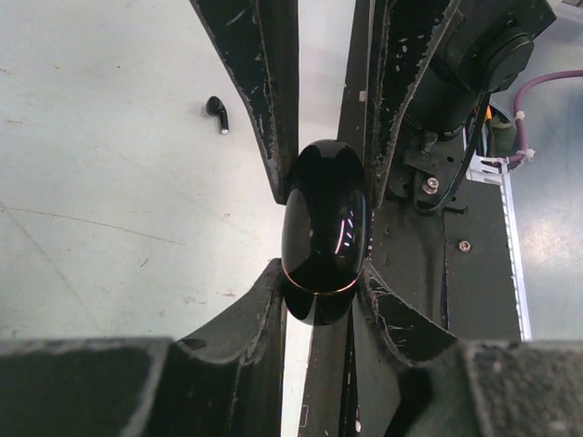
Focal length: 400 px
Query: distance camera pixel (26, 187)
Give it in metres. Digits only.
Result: 0.28
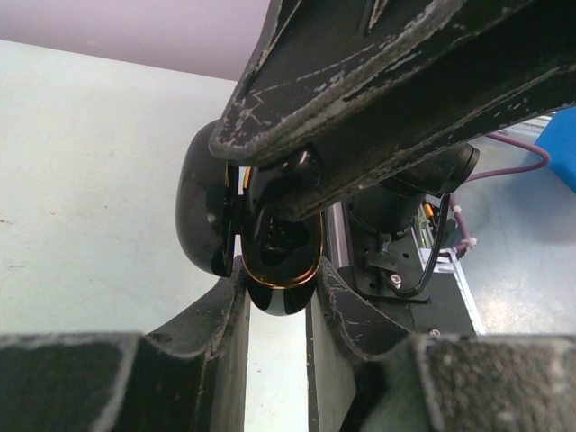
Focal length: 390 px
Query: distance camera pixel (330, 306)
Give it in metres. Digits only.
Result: 0.09
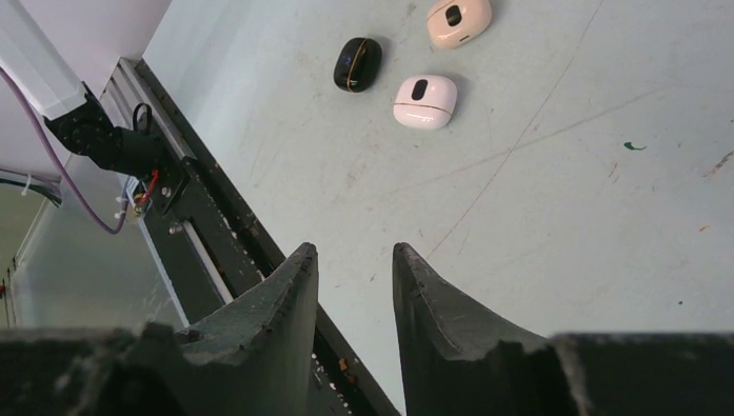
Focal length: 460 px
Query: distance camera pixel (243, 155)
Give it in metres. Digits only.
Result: 0.53
